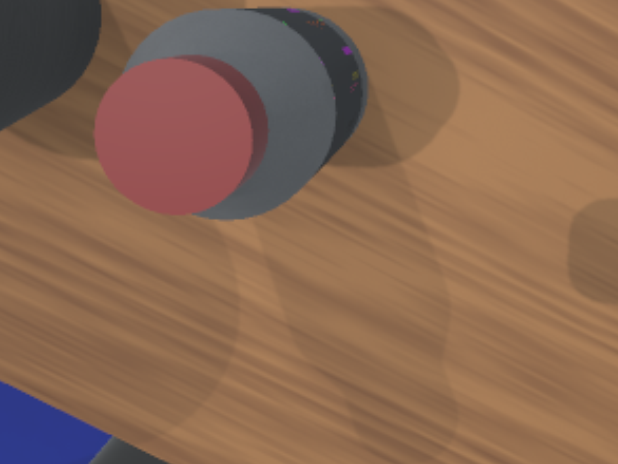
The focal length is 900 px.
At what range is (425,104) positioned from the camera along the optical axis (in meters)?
0.271

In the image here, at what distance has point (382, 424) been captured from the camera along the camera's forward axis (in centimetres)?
29.9

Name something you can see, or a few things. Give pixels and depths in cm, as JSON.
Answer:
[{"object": "bottle", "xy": [230, 110], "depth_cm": 17.3}]

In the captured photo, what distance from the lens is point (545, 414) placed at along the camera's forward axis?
28.8 centimetres

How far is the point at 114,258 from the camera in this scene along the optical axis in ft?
0.988

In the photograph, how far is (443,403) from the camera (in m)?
0.294
